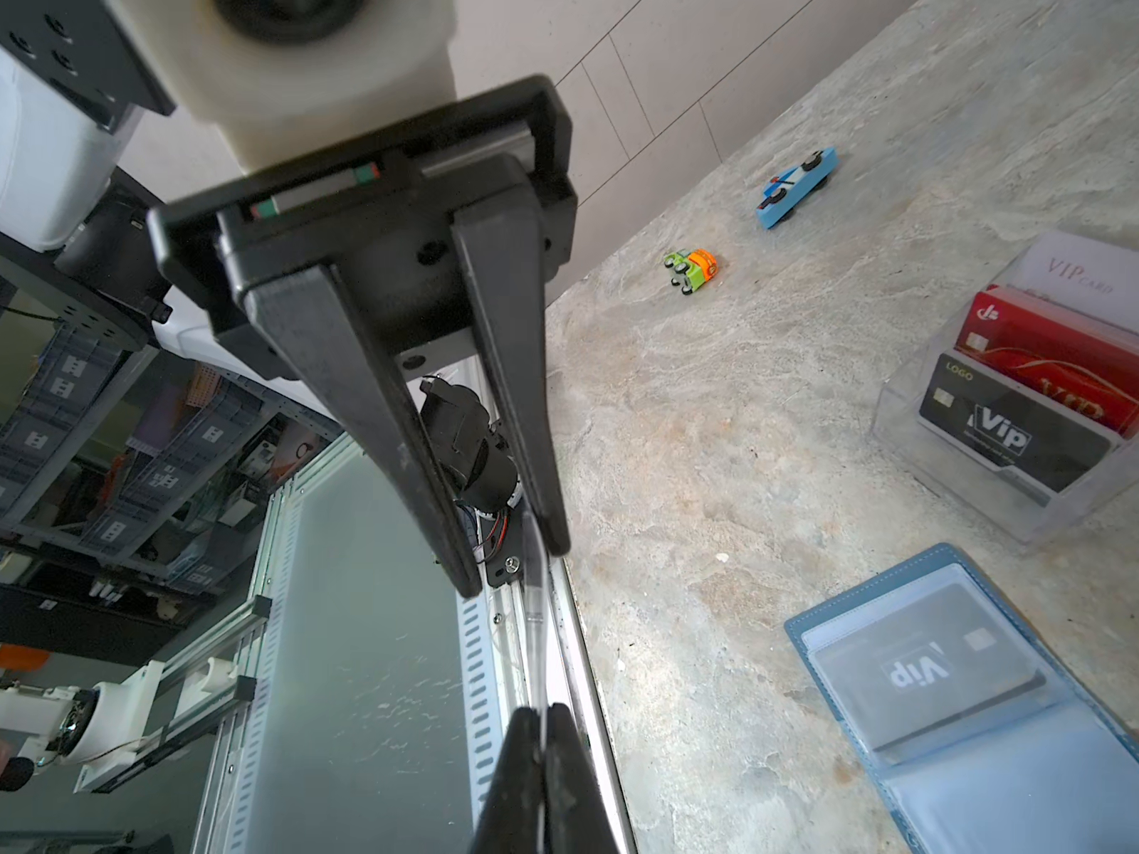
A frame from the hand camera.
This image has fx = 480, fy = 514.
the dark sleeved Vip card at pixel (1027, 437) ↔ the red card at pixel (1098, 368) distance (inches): 1.5
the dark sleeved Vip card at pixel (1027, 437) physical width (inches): 1.9
